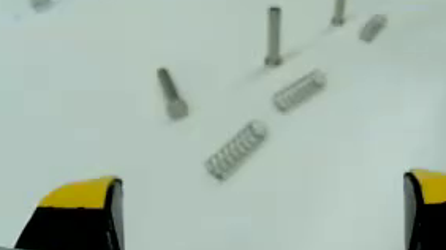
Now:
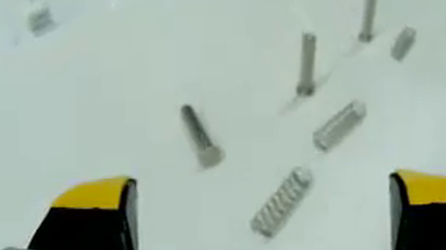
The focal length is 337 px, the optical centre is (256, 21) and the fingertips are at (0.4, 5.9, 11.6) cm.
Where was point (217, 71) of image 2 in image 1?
[194, 43]
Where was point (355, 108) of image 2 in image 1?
[315, 77]
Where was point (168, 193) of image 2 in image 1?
[140, 147]
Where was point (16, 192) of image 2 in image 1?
[7, 147]
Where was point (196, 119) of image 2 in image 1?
[170, 80]
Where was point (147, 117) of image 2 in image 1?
[127, 79]
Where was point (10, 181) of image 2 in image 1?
[1, 135]
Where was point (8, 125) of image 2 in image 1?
[4, 86]
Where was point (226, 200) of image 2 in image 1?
[188, 147]
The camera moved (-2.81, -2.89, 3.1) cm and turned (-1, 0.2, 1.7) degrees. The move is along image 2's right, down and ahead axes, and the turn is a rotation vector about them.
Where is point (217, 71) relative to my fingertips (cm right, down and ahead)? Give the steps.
Match in image 1: (194, 43)
Lens distortion: small
Corrected for the turn = (194, 43) rotated by (1, -0.2, -1.7) degrees = (193, 39)
Shift in y = 39 - 71 = -32 px
Pixels from centre = 39 - 21 = 18 px
Depth = (focal length * move down - pixels from centre * move ahead) / shift = (337 * (-2.89) - 18 * 3.1) / (-32) = (-973.93 - 55.8) / (-32) = -1029.73 / (-32) = 32.2 cm
Right of the camera = (x - centre x) * depth / focal length = (217 - 256) * 32.2 / 337 = -3.7 cm
Down from the camera = (y - centre y) * depth / focal length = (71 - 21) * 32.2 / 337 = 4.8 cm
Offset = (right, down, depth) - fingertips = (-3.7, 4.8, 32.2) - (0.4, 5.9, 11.6) = (-4.1, -1.1, 20.6) cm
Between the fingers? no
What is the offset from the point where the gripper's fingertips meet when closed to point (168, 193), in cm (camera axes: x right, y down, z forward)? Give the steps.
Match in image 1: (140, 147)
Lens distortion: too large to triangulate
Estimated depth ≈ 20.1 cm
Right of the camera ≈ -6.0 cm
Down from the camera ≈ 11.6 cm
Offset = (right, down, depth) - fingertips = (-6.0, 11.6, 20.1) - (0.4, 5.9, 11.6) = (-6.4, 5.7, 8.5) cm
Between the fingers? no
